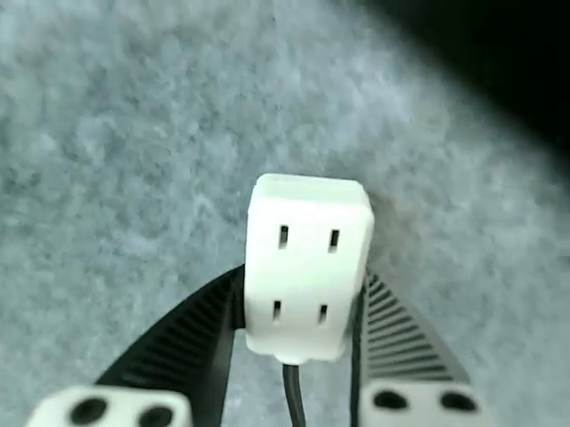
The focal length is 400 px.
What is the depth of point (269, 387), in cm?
15.4
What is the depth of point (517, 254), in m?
0.13
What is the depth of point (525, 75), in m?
0.10
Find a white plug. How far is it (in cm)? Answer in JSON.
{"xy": [309, 222], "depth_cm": 10.0}
